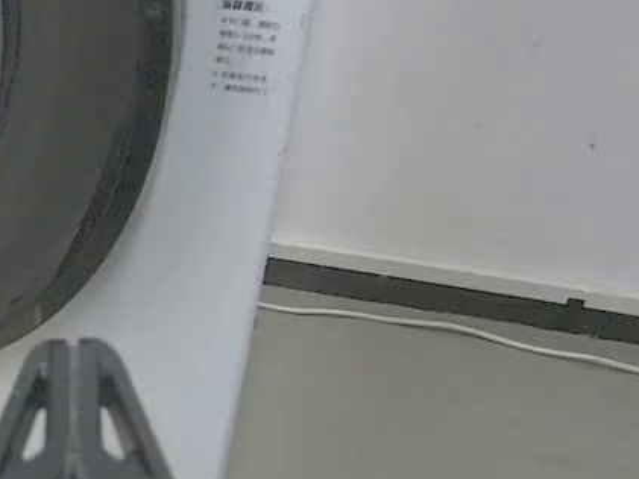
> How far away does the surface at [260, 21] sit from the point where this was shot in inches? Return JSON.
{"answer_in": 15.7}
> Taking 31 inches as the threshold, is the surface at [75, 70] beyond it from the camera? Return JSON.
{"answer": false}
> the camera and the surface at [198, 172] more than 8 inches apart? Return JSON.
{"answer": true}
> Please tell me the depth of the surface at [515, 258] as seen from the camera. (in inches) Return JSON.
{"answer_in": 43.2}
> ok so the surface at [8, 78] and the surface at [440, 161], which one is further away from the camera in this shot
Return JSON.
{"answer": "surface at [440, 161]"}
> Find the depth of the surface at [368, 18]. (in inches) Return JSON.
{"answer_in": 37.8}
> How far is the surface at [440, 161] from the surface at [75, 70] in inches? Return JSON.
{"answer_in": 28.1}
